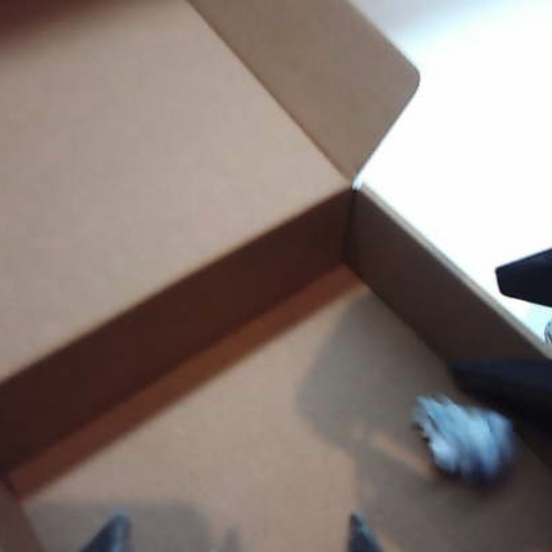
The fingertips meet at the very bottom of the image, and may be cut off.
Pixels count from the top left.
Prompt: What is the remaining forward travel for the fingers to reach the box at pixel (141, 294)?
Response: Around 15.1 cm

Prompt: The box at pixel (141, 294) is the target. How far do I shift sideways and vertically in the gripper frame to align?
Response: Left 5.6 cm, down 4.1 cm

